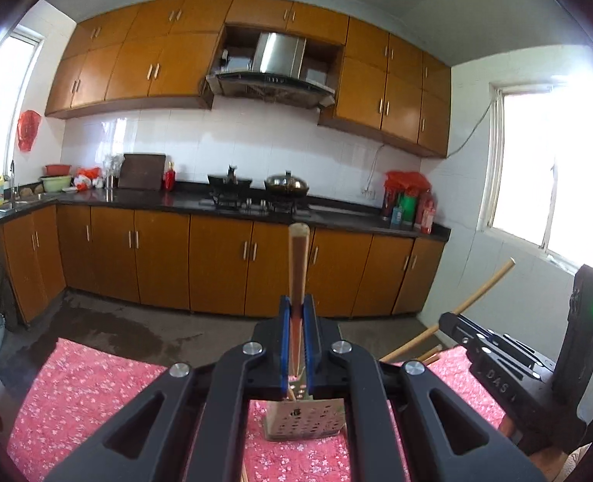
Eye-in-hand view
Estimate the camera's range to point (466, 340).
roughly 13.9 cm
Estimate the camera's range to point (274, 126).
roughly 176.2 cm
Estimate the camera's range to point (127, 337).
roughly 110.8 cm
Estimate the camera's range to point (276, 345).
roughly 8.0 cm
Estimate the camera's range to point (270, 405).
roughly 26.8 cm
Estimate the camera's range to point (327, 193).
roughly 200.7 cm
